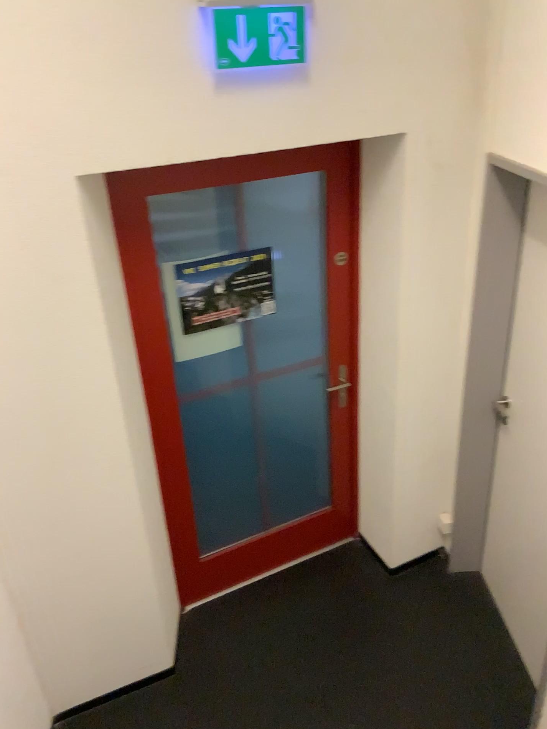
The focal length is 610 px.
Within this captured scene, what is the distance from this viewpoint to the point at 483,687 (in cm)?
252

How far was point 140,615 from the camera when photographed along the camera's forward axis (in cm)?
249

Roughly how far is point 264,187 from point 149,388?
0.92 metres

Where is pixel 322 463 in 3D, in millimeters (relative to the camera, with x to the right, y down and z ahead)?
(250, 511, 3169)

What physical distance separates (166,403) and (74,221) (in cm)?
98

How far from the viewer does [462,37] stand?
2.14m

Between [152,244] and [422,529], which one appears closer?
[152,244]

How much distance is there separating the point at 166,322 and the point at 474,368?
131 centimetres

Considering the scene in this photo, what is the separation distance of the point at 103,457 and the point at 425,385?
1441 millimetres

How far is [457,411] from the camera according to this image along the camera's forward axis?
2.78 meters

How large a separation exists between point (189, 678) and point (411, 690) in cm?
93

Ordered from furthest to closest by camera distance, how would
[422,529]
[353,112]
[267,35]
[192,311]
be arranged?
1. [422,529]
2. [192,311]
3. [353,112]
4. [267,35]

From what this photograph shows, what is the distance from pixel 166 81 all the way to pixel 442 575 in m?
2.56

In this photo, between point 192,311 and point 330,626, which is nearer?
point 192,311

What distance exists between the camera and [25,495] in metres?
2.04

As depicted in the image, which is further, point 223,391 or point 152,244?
point 223,391

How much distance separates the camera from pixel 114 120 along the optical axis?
1.71 metres

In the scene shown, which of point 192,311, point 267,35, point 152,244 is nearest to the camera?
point 267,35

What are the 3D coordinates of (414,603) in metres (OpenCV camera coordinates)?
(0.67, 1.14, 2.92)

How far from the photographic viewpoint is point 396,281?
2437 millimetres

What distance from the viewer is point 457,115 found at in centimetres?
226

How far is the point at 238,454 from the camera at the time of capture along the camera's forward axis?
11.8 ft

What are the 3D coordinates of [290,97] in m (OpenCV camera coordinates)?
(0.05, -0.85, 1.93)
